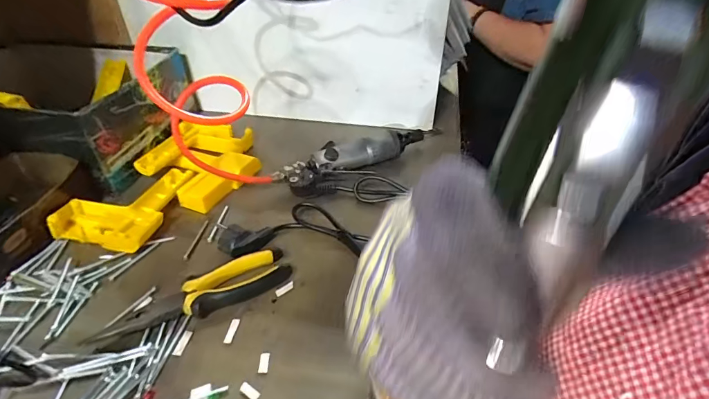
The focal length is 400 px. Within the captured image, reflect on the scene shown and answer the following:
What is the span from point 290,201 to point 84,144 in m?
0.252

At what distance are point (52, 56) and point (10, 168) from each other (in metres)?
0.334

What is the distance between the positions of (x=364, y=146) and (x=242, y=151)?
19.0 centimetres

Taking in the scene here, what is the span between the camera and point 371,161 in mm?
574

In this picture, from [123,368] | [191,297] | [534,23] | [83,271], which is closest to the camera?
[123,368]

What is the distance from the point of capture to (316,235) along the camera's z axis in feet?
1.508

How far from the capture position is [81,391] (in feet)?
1.041

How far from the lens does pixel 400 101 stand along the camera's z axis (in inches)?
24.22

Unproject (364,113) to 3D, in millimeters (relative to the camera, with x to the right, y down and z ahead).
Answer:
(15, -139, 638)

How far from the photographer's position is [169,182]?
52.3cm

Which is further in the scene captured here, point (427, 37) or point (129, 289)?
point (427, 37)

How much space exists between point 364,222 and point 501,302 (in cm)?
39.1

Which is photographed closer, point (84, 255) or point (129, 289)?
point (129, 289)

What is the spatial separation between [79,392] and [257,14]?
49.7cm

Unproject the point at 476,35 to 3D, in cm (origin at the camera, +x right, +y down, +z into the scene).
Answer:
(27.3, -36.6, 89.1)

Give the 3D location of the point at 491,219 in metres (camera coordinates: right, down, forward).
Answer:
(0.037, 0.005, 0.109)

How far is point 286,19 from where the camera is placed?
55.9cm

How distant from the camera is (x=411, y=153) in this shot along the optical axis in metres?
0.605

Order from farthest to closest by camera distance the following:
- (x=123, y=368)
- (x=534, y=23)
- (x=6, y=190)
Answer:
(x=534, y=23) → (x=6, y=190) → (x=123, y=368)

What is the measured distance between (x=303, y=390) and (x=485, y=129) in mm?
931

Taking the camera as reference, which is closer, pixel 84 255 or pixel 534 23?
pixel 84 255

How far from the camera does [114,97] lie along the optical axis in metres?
0.495

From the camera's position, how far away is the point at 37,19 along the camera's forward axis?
0.587 metres
